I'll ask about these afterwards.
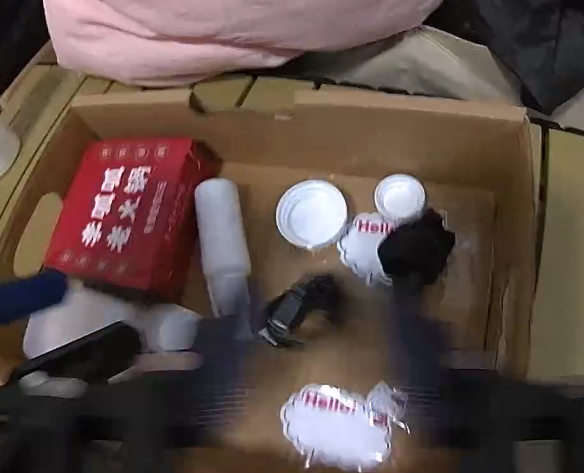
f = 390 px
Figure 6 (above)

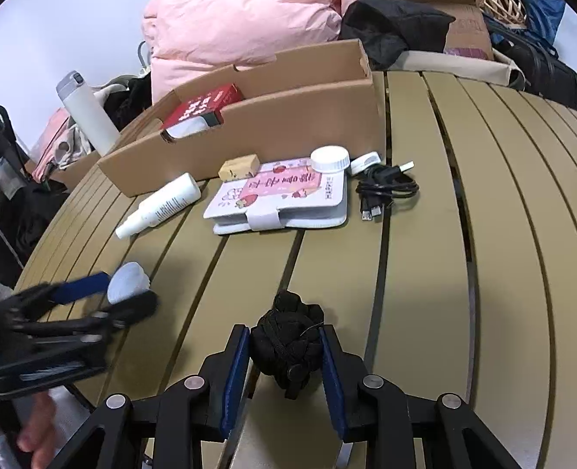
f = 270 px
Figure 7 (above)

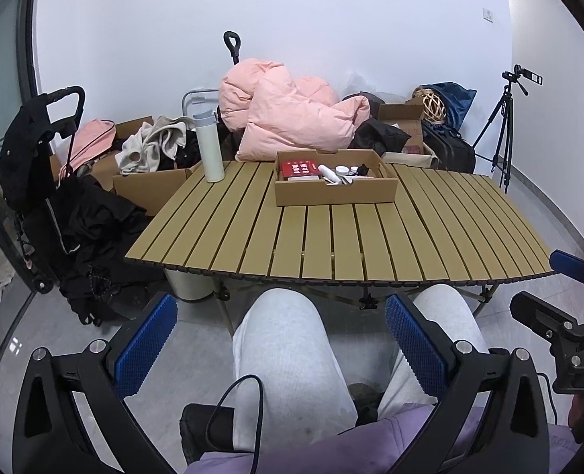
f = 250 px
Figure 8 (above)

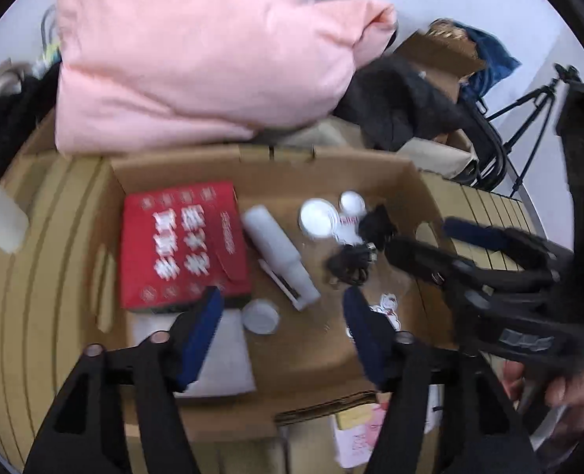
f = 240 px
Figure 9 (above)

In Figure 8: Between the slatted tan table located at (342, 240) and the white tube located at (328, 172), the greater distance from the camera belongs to the white tube.
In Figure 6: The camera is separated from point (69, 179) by 10.7 inches.
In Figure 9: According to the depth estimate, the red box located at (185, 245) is 7.2 inches from the camera.
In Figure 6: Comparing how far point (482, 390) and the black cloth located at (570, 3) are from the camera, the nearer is point (482, 390).
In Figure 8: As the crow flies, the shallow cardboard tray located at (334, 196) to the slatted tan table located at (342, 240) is 5.5 inches.
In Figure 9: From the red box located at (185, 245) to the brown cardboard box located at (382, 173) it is 8.5 inches.
